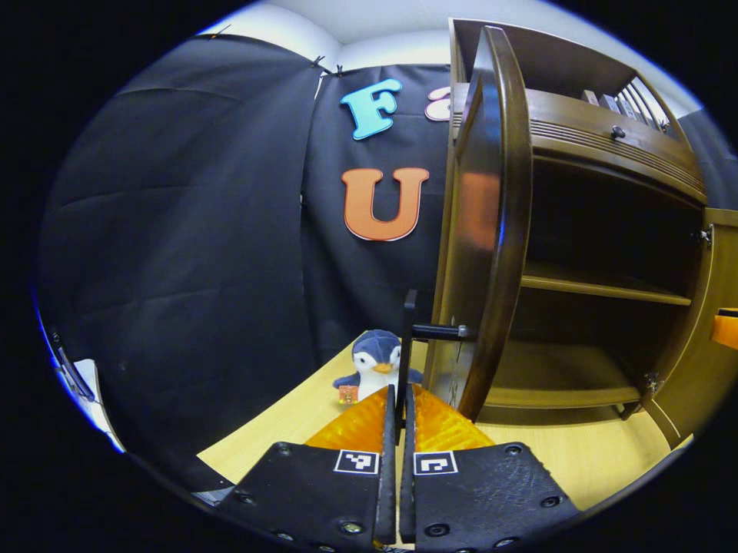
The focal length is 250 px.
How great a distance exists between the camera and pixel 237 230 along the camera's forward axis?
0.655 meters

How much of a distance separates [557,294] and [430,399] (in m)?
0.686

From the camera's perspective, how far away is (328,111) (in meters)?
0.758

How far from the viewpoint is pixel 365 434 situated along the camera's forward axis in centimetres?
8.2

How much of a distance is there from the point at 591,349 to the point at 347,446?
809 mm

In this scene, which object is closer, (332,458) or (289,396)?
(332,458)

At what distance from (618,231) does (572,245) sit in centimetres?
16.9

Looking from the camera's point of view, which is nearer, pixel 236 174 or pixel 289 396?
pixel 289 396

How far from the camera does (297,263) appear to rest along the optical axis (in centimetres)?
85.3

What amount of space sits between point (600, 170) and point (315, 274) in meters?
0.922

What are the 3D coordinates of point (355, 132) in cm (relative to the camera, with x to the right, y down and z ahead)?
(-7.5, -61.4, 78.4)

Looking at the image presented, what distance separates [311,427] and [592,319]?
83.8 centimetres

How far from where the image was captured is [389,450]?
6.9 cm

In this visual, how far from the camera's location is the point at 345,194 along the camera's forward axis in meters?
0.836

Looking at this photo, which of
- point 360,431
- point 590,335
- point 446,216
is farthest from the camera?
point 590,335

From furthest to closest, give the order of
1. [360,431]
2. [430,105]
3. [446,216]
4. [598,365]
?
1. [430,105]
2. [598,365]
3. [446,216]
4. [360,431]

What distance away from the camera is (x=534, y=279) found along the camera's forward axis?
0.289 meters

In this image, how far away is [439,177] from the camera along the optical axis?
0.731 m

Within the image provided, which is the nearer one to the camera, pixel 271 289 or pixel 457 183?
pixel 457 183

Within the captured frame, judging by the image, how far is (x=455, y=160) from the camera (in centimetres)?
28.3

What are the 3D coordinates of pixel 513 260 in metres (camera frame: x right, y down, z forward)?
(0.057, -0.007, 0.085)

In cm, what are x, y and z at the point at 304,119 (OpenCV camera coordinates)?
(-26.2, -63.8, 70.2)

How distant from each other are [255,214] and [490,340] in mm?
766
